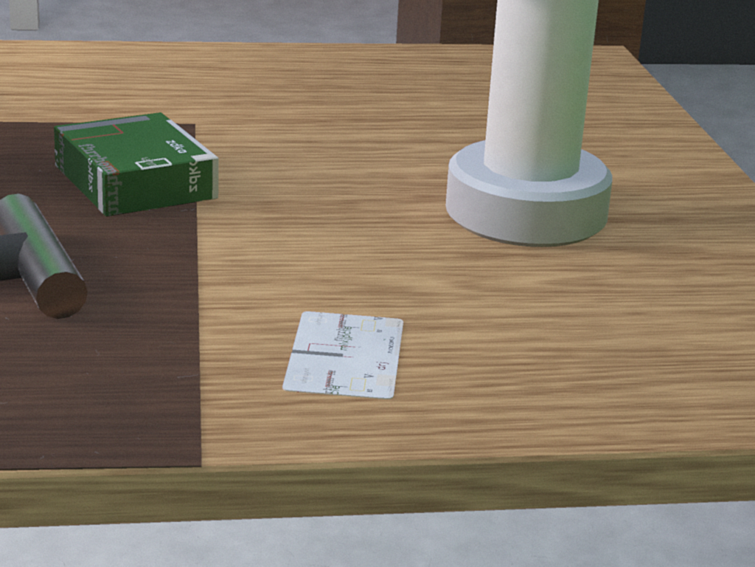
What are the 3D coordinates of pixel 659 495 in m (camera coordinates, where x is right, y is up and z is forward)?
(0.132, -0.099, 0.721)

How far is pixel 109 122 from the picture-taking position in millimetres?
990

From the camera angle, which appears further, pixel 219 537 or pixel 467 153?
pixel 219 537

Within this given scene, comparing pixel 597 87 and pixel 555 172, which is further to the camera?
pixel 597 87

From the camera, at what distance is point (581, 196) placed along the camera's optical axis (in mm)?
909

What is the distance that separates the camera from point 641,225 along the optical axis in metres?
0.956

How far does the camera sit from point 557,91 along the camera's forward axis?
895 millimetres

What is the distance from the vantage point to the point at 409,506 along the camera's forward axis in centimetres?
70.4

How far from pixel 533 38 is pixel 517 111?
0.046m

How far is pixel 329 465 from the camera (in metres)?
0.689

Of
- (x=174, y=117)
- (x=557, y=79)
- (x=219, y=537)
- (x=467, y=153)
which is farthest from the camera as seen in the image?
(x=219, y=537)

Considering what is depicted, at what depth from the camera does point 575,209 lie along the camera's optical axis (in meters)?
0.909

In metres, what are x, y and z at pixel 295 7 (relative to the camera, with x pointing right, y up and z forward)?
(-0.218, 0.730, 4.085)

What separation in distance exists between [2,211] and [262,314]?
167mm

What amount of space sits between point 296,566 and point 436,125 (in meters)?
0.880

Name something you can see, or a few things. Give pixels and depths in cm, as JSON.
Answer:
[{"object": "box", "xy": [136, 163], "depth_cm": 92.7}]

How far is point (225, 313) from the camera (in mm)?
817

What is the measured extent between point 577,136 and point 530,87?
0.157 feet
